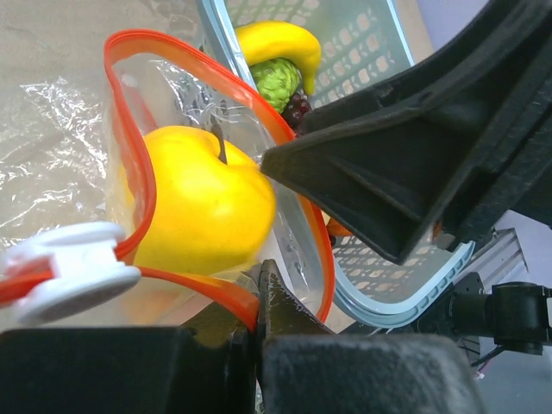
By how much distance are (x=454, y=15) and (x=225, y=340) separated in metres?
0.824

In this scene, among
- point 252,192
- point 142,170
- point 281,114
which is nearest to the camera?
point 142,170

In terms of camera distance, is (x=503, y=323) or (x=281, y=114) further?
(x=503, y=323)

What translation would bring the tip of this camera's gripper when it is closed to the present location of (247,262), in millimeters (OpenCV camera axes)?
(-8, 1, 16)

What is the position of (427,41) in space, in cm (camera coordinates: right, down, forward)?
(29.9, -34.2, 67.6)

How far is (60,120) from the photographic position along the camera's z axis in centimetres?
29.3

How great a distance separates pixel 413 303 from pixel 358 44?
254mm

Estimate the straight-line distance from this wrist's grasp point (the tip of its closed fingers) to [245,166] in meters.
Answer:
0.053

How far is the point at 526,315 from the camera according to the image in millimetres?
414

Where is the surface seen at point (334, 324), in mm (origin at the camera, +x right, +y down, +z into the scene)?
(66, 141, 412)

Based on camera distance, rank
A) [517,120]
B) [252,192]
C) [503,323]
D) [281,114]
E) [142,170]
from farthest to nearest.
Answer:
[503,323] → [281,114] → [252,192] → [142,170] → [517,120]

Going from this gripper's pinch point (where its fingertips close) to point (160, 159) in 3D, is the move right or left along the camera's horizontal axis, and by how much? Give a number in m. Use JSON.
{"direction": "left", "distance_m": 0.044}

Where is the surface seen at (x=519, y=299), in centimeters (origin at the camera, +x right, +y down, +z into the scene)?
(30.7, 11.5, 42.5)

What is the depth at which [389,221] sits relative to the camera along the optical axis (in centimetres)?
14.5

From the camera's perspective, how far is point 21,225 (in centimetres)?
26.4

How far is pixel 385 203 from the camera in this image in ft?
0.471

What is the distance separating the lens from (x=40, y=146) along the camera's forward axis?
0.920 feet

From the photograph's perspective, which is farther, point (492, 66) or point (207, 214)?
point (207, 214)

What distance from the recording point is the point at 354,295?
210mm

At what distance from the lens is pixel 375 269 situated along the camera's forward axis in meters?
0.306

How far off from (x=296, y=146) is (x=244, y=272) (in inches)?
2.38

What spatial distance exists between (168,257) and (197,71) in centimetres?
10.1

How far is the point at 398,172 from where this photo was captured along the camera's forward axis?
0.438 ft

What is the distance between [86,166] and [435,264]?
311 millimetres

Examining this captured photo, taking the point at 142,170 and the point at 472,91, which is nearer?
the point at 472,91

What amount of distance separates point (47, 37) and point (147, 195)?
10.71 inches

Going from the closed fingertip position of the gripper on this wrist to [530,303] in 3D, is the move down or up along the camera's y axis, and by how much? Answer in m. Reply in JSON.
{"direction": "down", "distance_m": 0.092}
